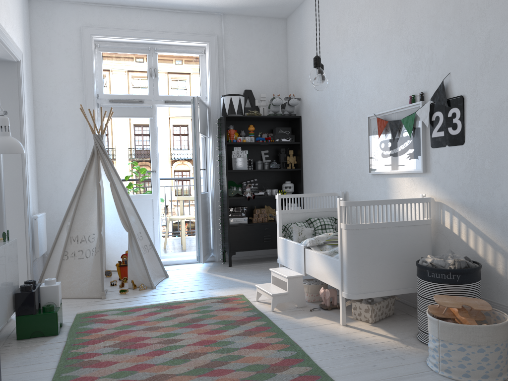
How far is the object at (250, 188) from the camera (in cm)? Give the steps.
Endpoints: (242, 187), (258, 185)
Physical size ≈ 19.1 cm
Apparent size = √((258 - 242)² + (187 - 185)²) = 16 px
Focal length ≈ 440 px
Depth = focal length × physical size / apparent size = 440 × 19.1 / 16 = 525.2 cm
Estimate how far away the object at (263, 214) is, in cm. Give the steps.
Endpoints: (252, 216), (275, 212)
Physical size ≈ 27.7 cm
Apparent size = √((275 - 252)² + (216 - 212)²) = 23 px
Depth = focal length × physical size / apparent size = 440 × 27.7 / 23 = 529.9 cm
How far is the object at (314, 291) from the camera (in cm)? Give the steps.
Endpoints: (303, 287), (327, 287)
Physical size ≈ 19.1 cm
Apparent size = 327 - 303 = 24 px
Depth = focal length × physical size / apparent size = 440 × 19.1 / 24 = 350.2 cm
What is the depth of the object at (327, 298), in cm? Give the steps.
Endpoints: (329, 288), (329, 310)
Physical size ≈ 16.1 cm
Apparent size = 310 - 288 = 22 px
Depth = focal length × physical size / apparent size = 440 × 16.1 / 22 = 322.0 cm
